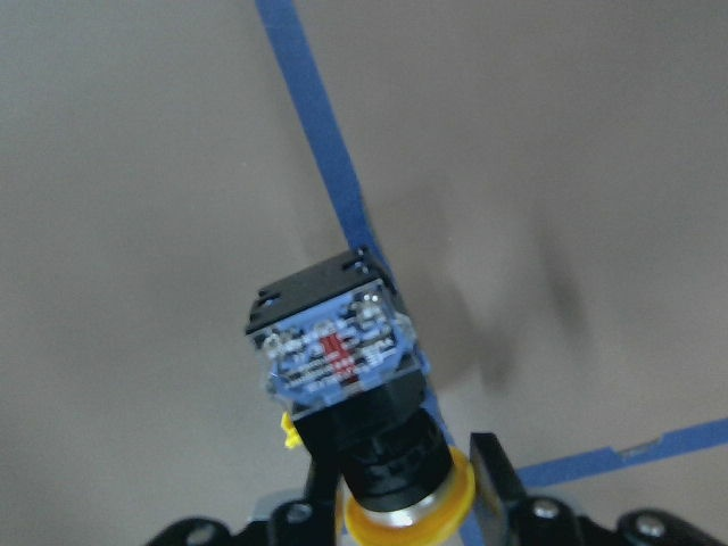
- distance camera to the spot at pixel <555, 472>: 18.2 centimeters
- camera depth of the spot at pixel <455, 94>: 14.9 centimeters
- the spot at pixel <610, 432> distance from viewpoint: 17.5 centimeters
